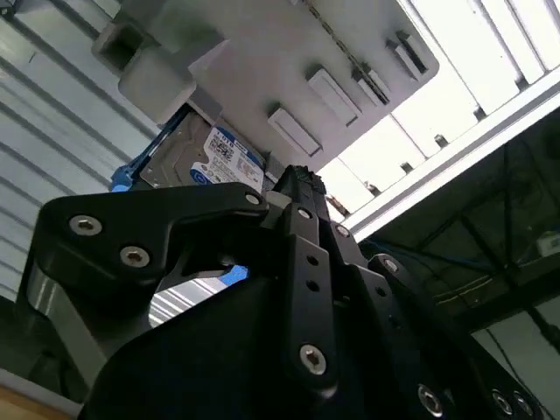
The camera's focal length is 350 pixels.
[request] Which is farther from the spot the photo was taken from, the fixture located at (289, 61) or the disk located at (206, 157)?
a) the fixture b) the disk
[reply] a
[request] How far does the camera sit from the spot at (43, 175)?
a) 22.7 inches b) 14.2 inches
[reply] b
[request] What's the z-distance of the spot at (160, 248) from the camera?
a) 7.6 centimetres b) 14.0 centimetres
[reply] a
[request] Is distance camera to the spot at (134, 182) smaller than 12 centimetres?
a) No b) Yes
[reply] a
